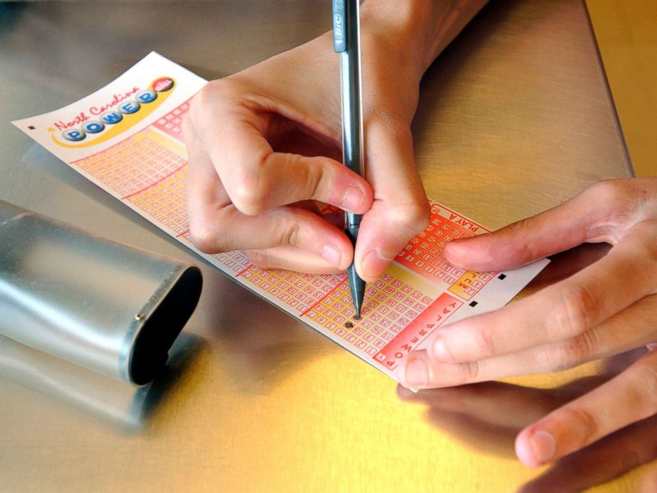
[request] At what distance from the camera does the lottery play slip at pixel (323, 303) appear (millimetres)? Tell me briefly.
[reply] Looking through the camera, the lottery play slip at pixel (323, 303) is about 385 mm away.
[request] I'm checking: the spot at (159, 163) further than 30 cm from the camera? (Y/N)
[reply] Y
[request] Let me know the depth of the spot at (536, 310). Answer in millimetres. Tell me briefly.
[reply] The spot at (536, 310) lies at roughly 349 mm from the camera.
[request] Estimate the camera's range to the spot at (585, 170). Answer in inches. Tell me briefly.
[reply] The spot at (585, 170) is at a depth of 17.2 in.
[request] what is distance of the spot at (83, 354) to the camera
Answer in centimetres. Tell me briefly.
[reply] The spot at (83, 354) appears at a camera distance of 35.1 cm.
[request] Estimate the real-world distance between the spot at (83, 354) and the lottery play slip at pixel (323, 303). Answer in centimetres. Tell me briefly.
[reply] Straight-line distance, the spot at (83, 354) to the lottery play slip at pixel (323, 303): 8.7 cm.
